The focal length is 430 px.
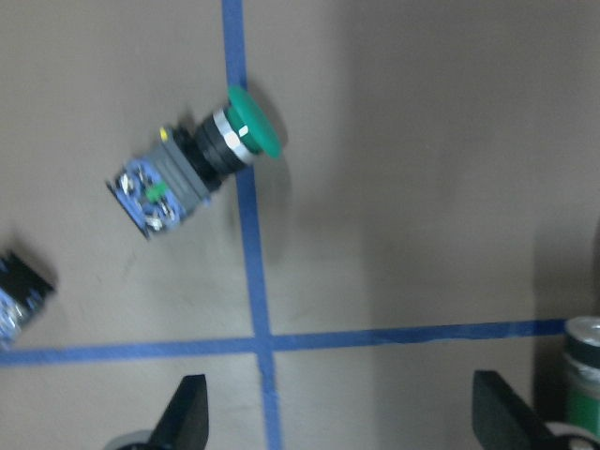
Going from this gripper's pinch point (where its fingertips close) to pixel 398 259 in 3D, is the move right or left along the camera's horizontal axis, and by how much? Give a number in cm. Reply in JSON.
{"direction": "right", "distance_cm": 4.1}

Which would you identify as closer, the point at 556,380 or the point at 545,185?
the point at 545,185

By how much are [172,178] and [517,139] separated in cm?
17.7

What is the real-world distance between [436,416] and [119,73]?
10.38 inches

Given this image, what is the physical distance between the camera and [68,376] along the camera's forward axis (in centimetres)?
25.7

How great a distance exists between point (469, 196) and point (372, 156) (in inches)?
2.25

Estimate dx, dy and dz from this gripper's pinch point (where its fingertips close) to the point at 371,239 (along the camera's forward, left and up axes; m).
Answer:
(0.080, -0.026, 0.050)

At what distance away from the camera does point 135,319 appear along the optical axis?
249mm

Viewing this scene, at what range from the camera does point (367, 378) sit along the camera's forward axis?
10.16 inches

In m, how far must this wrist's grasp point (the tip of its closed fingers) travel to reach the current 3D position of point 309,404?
0.11

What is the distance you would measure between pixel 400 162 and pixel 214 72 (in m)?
0.11

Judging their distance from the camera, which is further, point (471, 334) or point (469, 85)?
point (471, 334)

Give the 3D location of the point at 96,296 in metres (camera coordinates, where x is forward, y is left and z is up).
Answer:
(0.246, 0.117, -0.040)

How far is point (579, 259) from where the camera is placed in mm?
241

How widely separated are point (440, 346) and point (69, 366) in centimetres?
21.7

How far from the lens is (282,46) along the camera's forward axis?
21.8cm

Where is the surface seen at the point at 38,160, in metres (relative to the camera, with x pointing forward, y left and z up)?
(0.231, 0.140, 0.035)

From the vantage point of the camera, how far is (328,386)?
0.26 meters

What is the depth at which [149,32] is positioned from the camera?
0.711 ft

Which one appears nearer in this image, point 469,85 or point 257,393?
point 469,85

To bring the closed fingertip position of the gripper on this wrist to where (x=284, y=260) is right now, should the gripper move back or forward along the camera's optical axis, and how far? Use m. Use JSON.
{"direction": "forward", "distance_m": 0.082}

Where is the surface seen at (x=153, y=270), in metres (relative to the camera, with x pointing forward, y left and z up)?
(0.243, 0.083, -0.024)

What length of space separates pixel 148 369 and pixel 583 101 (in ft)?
0.92

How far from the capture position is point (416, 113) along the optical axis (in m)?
0.23

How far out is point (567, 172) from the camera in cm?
23.2
